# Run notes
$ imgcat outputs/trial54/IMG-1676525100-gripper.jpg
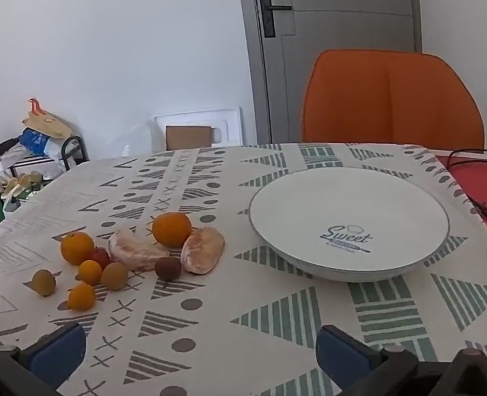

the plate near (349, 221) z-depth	0.39 meters
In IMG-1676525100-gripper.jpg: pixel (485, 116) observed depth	1.07 meters
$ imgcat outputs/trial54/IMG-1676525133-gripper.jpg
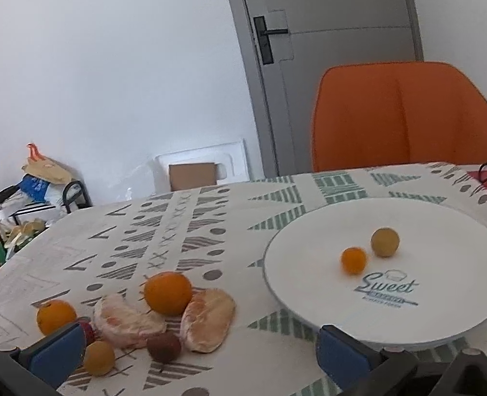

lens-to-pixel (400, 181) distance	0.47 meters
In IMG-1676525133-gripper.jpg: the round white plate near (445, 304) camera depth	0.23 meters
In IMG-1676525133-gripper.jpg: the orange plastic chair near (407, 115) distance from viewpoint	0.76 meters
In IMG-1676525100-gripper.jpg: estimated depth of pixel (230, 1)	1.55 meters
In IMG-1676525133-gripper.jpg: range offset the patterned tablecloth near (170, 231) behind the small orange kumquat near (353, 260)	0.16 meters
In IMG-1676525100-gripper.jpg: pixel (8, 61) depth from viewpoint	1.70 meters
